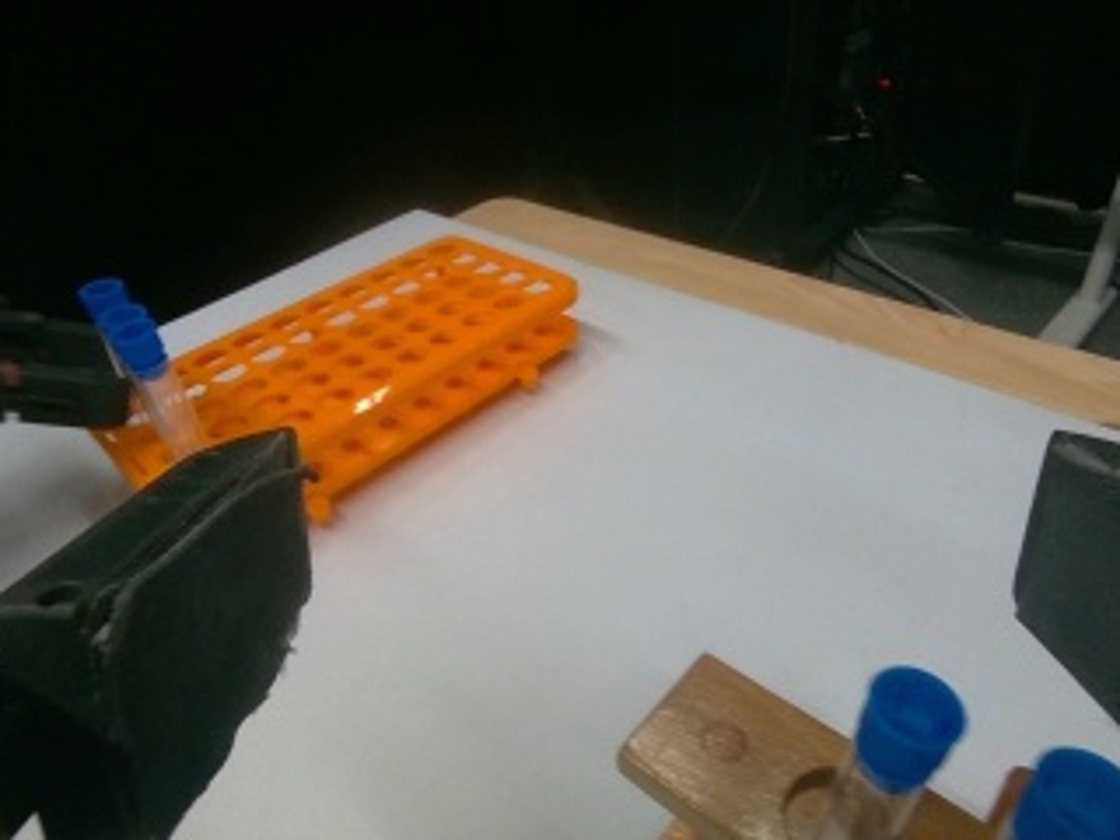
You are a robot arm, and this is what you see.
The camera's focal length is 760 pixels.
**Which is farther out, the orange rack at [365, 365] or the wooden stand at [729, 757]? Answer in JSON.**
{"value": "orange rack"}

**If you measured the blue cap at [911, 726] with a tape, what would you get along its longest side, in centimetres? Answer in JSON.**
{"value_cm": 2.1}

